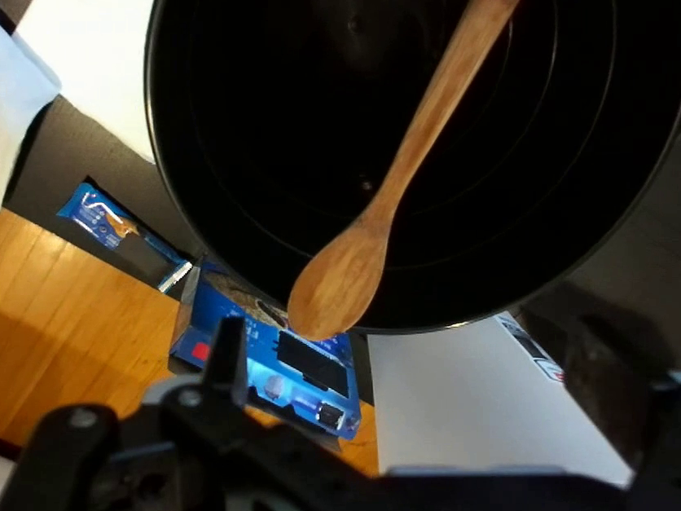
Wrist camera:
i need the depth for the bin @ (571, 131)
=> It's 39.9 cm away.
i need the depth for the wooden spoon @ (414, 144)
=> It's 30.0 cm away.
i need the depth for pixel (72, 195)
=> It's 59.2 cm away.
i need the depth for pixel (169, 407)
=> It's 11.0 cm away.
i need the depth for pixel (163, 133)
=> It's 30.4 cm away.
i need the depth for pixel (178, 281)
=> It's 65.5 cm away.
